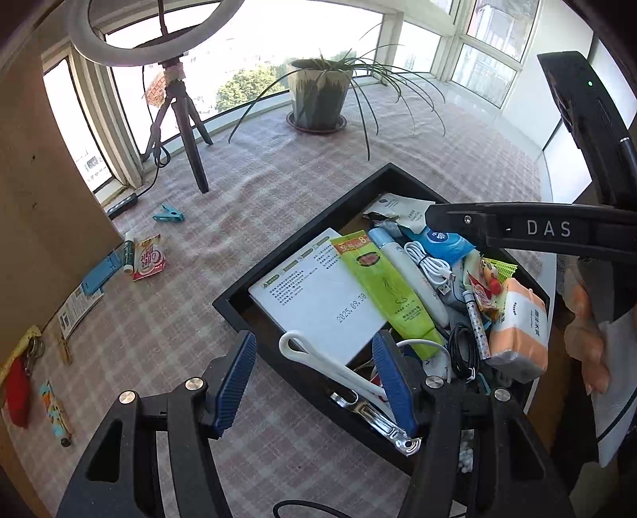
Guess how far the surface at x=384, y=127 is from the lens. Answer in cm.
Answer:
48.4
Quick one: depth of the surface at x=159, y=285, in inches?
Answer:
10.3
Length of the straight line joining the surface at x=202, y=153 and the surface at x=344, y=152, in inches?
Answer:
10.6
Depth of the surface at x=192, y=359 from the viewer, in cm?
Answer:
22.6
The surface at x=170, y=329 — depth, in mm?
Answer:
238
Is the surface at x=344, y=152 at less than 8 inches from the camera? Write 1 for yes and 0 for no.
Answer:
0
